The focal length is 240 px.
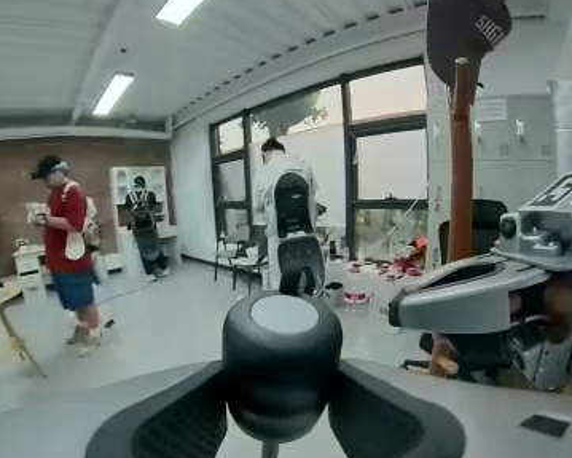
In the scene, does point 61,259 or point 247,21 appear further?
point 247,21

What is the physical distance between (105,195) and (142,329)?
3.437 metres

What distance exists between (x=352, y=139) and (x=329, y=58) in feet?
3.704

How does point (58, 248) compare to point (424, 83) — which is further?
point (424, 83)

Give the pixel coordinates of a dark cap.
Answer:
(466, 16)

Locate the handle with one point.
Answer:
(282,375)

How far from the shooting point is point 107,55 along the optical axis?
7.180 ft

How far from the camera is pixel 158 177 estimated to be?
17.196 feet

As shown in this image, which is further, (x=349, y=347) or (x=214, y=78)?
(x=214, y=78)

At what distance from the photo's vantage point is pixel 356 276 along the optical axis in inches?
95.42

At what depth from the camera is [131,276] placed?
14.228 feet

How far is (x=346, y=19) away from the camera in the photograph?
2.152m

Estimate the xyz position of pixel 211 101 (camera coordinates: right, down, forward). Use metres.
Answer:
(-1.403, -2.419, 4.126)

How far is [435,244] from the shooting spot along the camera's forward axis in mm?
1707

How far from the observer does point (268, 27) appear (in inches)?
90.01

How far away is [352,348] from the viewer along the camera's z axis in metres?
1.882

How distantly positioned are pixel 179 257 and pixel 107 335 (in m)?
3.359

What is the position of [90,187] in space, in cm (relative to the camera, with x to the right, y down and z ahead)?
(-397.8, -86.8, 404.4)

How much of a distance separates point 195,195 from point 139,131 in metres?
1.899
